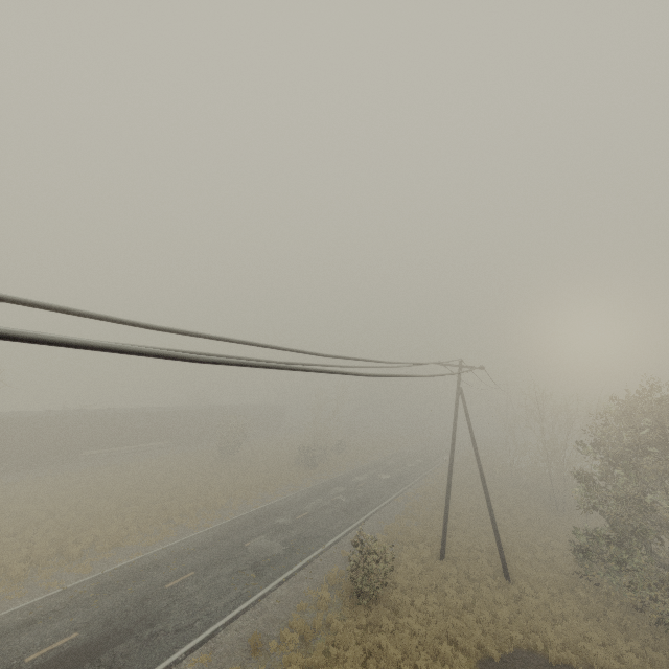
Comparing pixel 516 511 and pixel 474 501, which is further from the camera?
pixel 474 501

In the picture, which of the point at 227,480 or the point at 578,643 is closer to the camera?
the point at 578,643

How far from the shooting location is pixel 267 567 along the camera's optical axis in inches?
706

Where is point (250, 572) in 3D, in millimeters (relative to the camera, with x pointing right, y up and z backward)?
(-4355, -12308, -17312)

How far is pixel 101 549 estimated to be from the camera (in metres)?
18.6

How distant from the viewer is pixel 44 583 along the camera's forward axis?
610 inches

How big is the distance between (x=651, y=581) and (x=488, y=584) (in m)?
7.08

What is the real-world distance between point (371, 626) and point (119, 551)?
14.4 metres

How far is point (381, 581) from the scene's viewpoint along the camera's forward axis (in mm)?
17125

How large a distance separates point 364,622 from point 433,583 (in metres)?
5.30

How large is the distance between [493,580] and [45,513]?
92.5 ft

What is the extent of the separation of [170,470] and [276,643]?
26016 millimetres

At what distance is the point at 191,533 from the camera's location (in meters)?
21.4

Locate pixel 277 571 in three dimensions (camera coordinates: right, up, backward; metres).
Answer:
(-3.01, -12.50, -17.66)

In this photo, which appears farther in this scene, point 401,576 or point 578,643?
point 401,576

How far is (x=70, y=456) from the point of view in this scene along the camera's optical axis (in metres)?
32.8

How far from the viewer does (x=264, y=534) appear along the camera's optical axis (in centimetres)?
2142

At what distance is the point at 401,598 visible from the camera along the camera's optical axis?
16.1 metres

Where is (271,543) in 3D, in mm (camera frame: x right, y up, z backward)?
(-3864, -12742, -20438)

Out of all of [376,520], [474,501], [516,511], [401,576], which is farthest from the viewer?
[474,501]

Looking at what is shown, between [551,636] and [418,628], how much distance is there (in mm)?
5619

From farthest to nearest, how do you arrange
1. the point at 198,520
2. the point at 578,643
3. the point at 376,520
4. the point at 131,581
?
the point at 376,520 > the point at 198,520 > the point at 131,581 > the point at 578,643
